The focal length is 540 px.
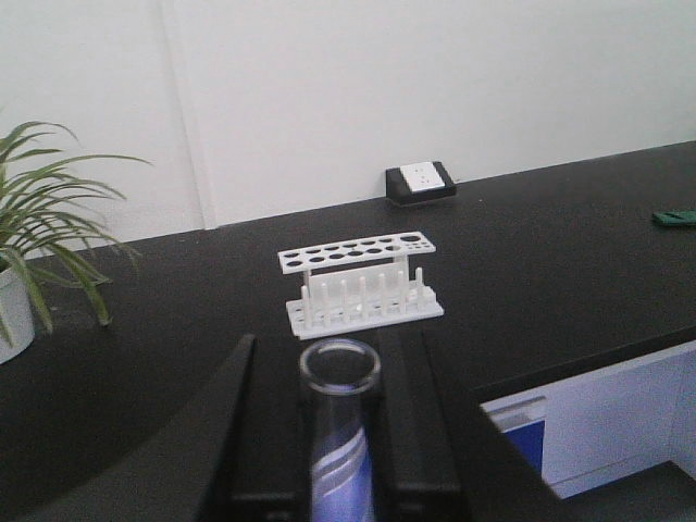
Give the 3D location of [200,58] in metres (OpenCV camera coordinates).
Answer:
(-0.275, -0.362, 1.092)

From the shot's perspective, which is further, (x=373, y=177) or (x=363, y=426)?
(x=373, y=177)

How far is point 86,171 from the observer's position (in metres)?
1.092

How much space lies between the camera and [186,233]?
1.180 meters

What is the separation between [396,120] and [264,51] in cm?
34.4

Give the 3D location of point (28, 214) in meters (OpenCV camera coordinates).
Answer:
(-0.433, -0.031, 0.762)

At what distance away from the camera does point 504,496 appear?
7.0 centimetres

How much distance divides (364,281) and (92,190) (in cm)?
63.3

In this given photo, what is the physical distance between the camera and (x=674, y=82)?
1501mm

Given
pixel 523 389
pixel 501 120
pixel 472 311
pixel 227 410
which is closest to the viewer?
pixel 227 410

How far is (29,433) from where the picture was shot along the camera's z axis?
1.973 ft

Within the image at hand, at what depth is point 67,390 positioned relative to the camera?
0.671 m

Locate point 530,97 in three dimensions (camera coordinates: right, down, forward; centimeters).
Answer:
(48.9, -35.4, 136.9)

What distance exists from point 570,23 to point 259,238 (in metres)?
0.933

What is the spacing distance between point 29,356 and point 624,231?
1.012m

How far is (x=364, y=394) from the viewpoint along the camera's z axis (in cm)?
10.0

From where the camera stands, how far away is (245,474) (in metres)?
0.081

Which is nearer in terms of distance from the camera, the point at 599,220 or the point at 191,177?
the point at 599,220

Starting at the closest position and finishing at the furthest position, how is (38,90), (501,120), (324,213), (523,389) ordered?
1. (523,389)
2. (38,90)
3. (324,213)
4. (501,120)

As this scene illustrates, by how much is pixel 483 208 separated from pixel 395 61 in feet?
1.272

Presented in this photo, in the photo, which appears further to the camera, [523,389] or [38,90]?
[38,90]

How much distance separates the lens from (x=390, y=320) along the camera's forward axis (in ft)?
2.464

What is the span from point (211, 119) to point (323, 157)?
0.871ft
